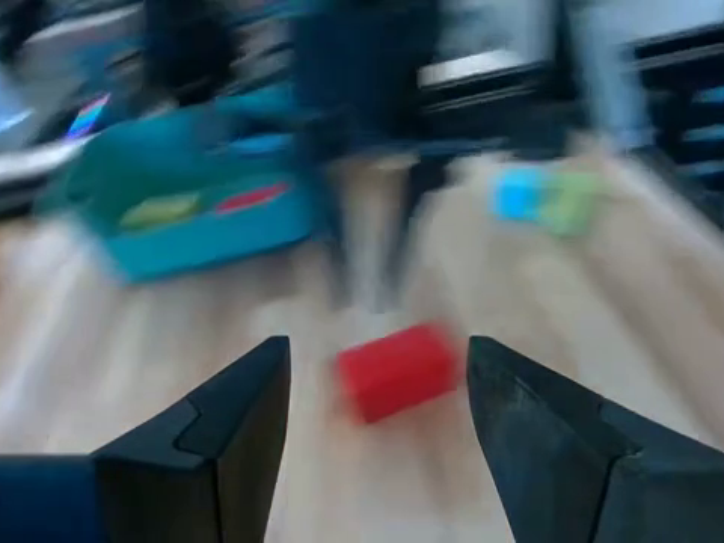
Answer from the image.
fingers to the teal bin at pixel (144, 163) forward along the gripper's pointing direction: 36.4 cm
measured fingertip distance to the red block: 14.5 cm
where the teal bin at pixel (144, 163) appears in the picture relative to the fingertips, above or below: above
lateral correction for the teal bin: left by 19.3 cm
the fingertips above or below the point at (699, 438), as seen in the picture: above
